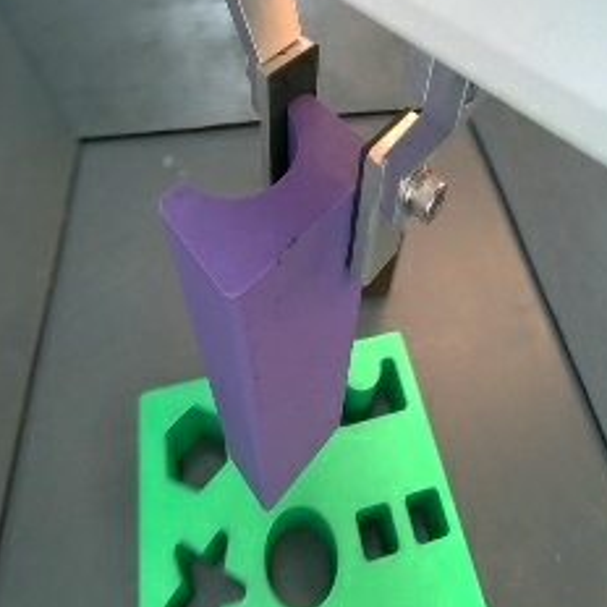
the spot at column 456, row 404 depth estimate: 40 cm
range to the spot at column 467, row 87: 10 cm
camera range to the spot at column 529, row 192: 49 cm
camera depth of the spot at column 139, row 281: 45 cm
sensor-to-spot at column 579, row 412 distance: 39 cm
